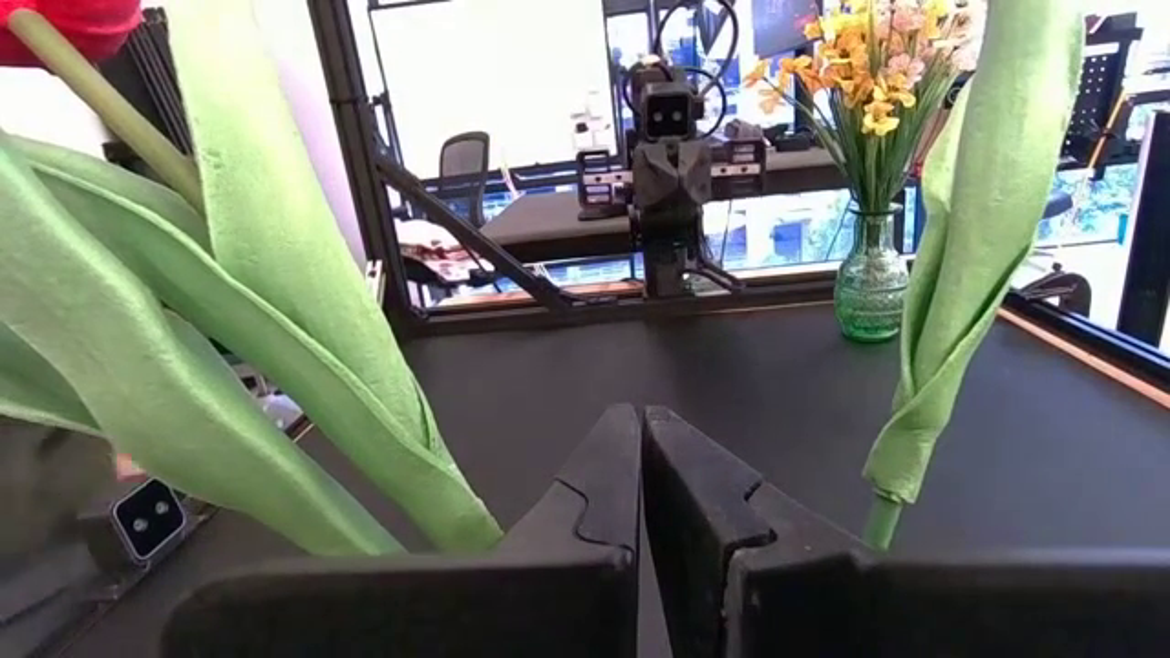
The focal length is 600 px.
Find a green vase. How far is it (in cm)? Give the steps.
Location: (874, 275)
Opposite edges: (862, 341), (883, 213)
Size in pixels = √((883 − 862)² + (341 − 213)²) = 130 px
Real size ≈ 13.1 cm
Depth = focal length × real size / size in pixels = 600 × 13.1 / 130 = 60.5 cm
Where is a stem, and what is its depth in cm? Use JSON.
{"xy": [42, 42], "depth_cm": 8.4}
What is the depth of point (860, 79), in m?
0.540
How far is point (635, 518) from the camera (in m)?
0.066
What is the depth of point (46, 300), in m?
0.075
